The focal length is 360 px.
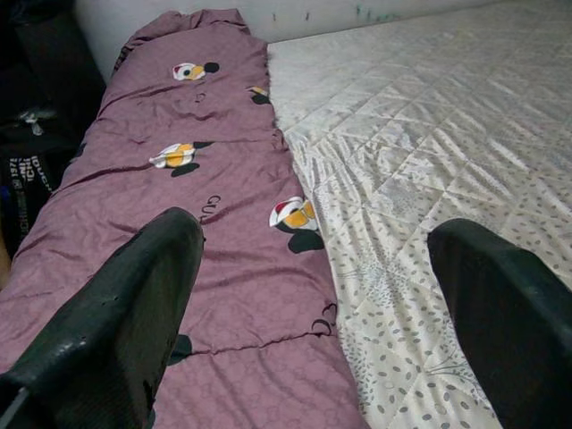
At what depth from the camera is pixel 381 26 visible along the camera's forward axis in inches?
51.47

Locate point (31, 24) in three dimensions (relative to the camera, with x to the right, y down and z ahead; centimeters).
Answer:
(-65.4, -48.2, 93.3)

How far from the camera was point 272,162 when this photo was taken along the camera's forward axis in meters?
0.679

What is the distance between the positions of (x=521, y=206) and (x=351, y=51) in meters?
0.800

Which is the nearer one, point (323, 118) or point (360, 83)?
point (323, 118)

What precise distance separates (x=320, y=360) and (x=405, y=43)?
3.524 feet

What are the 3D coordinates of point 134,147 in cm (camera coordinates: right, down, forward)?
(-34.3, -14.7, 81.7)

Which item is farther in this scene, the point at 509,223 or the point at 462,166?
the point at 462,166

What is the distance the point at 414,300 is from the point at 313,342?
0.467ft

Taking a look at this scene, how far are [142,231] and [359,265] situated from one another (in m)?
0.437

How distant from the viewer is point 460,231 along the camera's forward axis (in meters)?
0.091

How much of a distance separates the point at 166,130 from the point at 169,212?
817mm

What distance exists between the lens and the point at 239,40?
1.162m

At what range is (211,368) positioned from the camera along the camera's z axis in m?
0.375

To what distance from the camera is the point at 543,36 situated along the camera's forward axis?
1.022m

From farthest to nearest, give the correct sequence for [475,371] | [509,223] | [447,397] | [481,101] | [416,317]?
[481,101] > [509,223] > [416,317] > [447,397] > [475,371]

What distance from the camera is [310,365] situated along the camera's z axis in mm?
366

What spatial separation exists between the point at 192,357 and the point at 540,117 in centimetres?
75.3

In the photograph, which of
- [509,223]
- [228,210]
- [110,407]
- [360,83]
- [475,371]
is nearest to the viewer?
[110,407]

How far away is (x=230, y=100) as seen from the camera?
88.8cm

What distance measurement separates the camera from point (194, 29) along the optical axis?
1.211 metres

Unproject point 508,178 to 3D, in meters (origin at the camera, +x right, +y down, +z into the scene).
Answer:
(0.355, -0.055, 0.583)

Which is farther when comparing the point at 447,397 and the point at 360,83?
the point at 360,83
